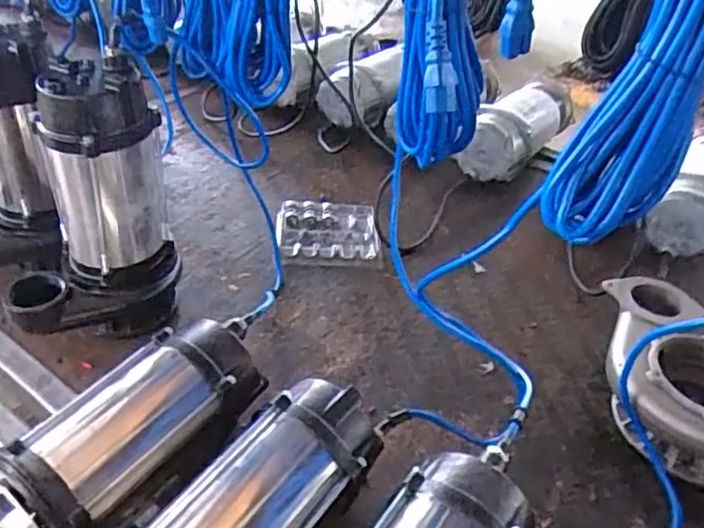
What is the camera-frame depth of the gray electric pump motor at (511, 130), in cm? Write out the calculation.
Opposite edges: (465, 175), (557, 82)
Real size across the line of sight: about 25.0 cm
Size in pixels = sqrt((557 - 465)^2 + (175 - 82)^2) = 131 px
Focal length: about 640 px
Distance from the camera = focal length * real size / size in pixels = 640 * 25.0 / 131 = 122.1 cm
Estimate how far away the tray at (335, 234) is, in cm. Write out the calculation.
Opposite edges: (275, 231), (378, 235)
Real size across the line of sight: about 16.8 cm
Size in pixels = sqrt((378 - 275)^2 + (235 - 231)^2) = 103 px
Distance from the camera = focal length * real size / size in pixels = 640 * 16.8 / 103 = 104.4 cm
